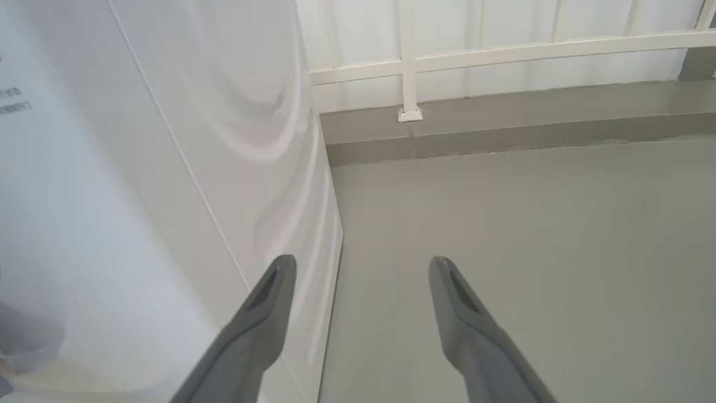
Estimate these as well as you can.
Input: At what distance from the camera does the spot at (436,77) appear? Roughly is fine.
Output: 1.05 m.
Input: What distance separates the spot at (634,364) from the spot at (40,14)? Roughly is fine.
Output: I get 0.64 m.
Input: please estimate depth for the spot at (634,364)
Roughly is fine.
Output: About 0.43 m.
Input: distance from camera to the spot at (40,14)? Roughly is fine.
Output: 0.13 m from the camera.
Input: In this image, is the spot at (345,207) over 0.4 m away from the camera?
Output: yes
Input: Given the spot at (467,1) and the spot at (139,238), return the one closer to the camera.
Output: The spot at (139,238) is the nearer one.
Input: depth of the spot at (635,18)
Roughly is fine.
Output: Its depth is about 0.89 m.
